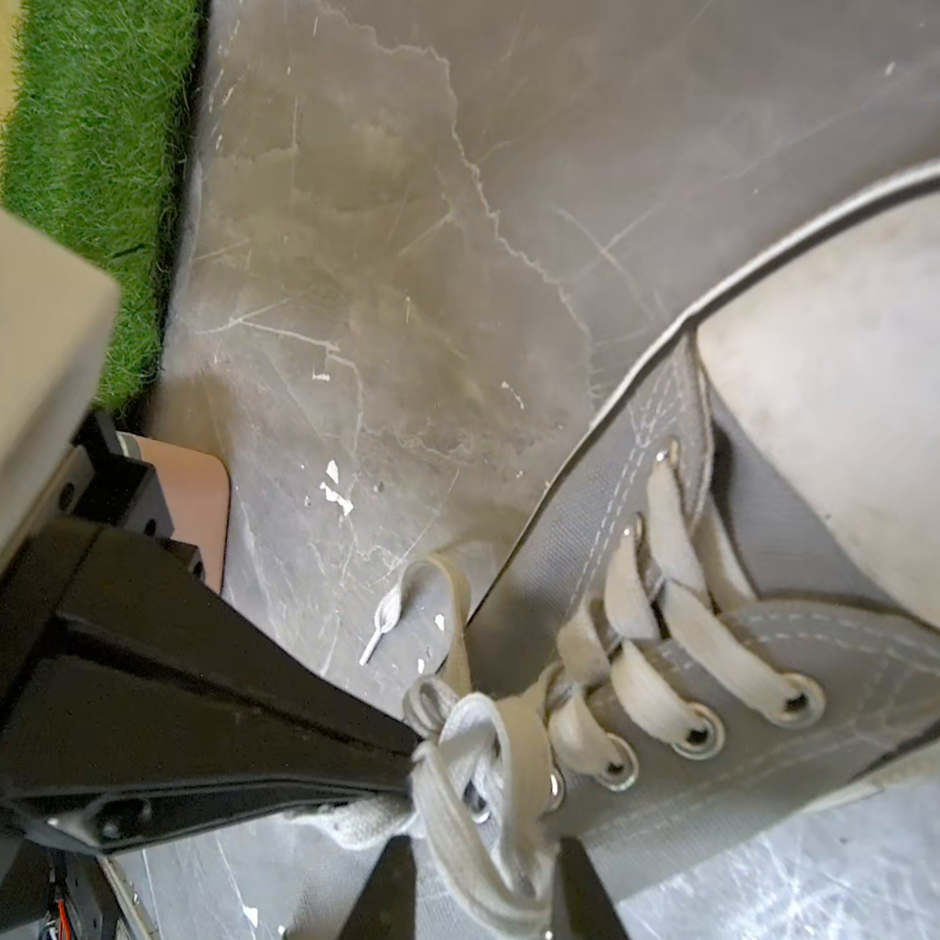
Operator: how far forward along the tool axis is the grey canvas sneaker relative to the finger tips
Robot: 2.1 cm.
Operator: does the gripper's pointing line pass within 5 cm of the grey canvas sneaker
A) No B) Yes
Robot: A
